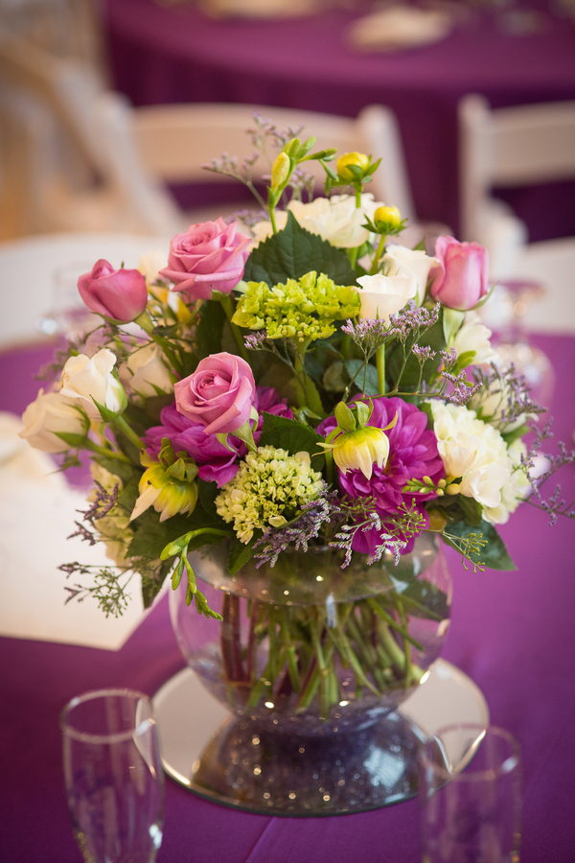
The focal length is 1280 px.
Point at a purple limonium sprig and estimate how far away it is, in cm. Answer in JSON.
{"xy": [295, 530], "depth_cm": 76.4}
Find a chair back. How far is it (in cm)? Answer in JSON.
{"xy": [226, 130], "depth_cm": 201.2}
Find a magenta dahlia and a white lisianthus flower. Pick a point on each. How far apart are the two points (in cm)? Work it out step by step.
Magenta dahlia: at (398, 465), depth ~ 78.1 cm
White lisianthus flower: at (327, 220), depth ~ 83.4 cm
Difference across the image ~ 16.4 cm
Depth difference = 83.4 - 78.1 = 5.3 cm
Distance = sqrt(difference across the image**2 + depth difference**2) = sqrt(16.4**2 + 5.3**2) = 17.2 cm
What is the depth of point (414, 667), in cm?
88.1
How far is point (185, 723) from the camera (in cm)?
95.6
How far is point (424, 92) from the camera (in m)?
2.677
